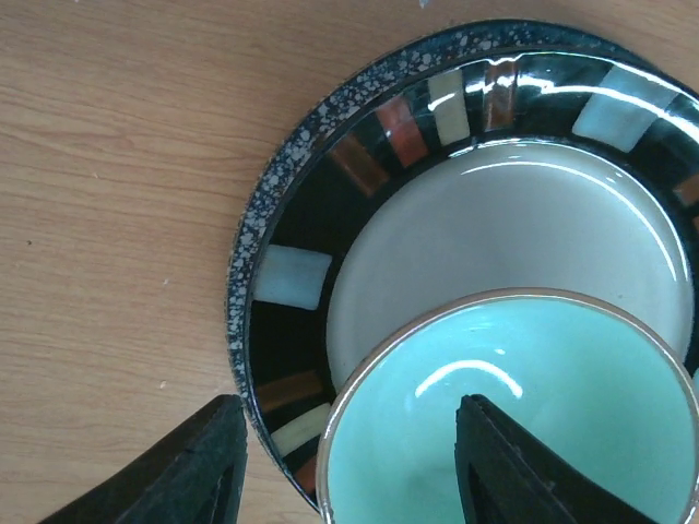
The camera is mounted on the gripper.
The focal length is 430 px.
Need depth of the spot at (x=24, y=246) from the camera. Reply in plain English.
Relative to the camera, the spot at (x=24, y=246) sits at a depth of 20.5 centimeters.
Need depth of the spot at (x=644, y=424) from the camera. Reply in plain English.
Relative to the camera, the spot at (x=644, y=424) sits at a depth of 13.9 centimeters.
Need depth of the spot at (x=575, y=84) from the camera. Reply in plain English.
Relative to the camera, the spot at (x=575, y=84) sits at a depth of 15.5 centimeters.
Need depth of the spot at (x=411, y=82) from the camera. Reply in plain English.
Relative to the camera, the spot at (x=411, y=82) sits at a depth of 15.0 centimeters.
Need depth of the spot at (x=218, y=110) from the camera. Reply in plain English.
Relative to the camera, the spot at (x=218, y=110) sits at a depth of 20.4 centimeters.
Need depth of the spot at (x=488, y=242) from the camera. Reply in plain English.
Relative to the camera, the spot at (x=488, y=242) sits at a depth of 18.1 centimeters.
